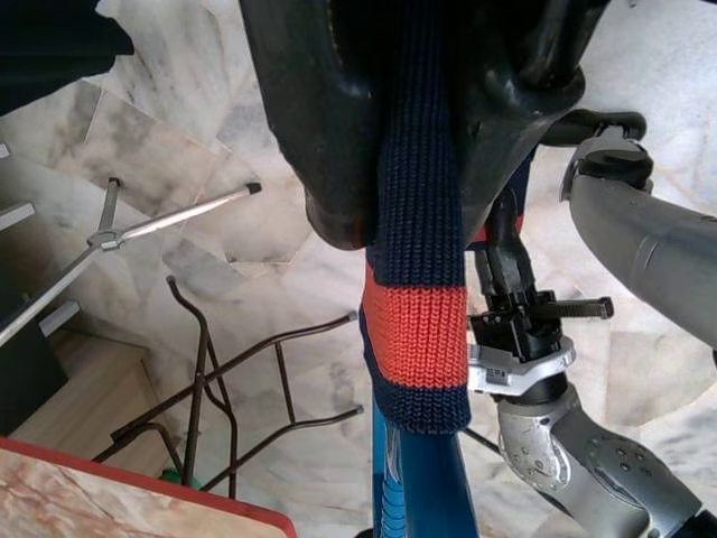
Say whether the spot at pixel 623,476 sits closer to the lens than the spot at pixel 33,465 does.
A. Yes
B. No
A.
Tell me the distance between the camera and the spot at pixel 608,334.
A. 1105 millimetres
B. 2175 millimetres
A.
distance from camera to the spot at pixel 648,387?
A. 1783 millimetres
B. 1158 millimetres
B.
